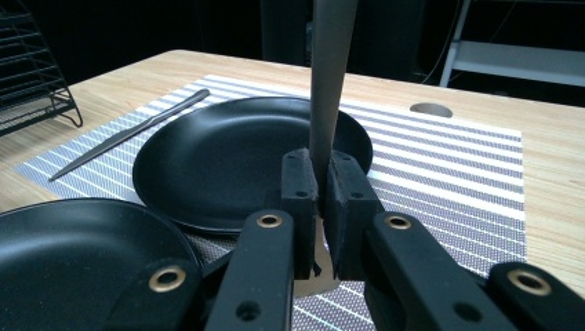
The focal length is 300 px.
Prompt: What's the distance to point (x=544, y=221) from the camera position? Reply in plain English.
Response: Approximately 22.0 centimeters.

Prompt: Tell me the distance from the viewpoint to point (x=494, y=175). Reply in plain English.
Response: Point (x=494, y=175) sits about 26.4 centimeters away.

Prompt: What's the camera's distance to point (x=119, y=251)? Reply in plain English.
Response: Looks like 19.0 centimeters.

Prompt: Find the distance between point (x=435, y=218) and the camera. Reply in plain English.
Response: Roughly 22.7 centimeters from the viewpoint.

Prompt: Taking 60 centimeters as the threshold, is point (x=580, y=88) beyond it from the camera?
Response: Yes

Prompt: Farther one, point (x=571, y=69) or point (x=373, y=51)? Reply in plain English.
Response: Point (x=373, y=51) is more distant.

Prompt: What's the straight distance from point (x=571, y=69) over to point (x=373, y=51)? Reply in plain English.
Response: Best guess: 89.8 centimeters.

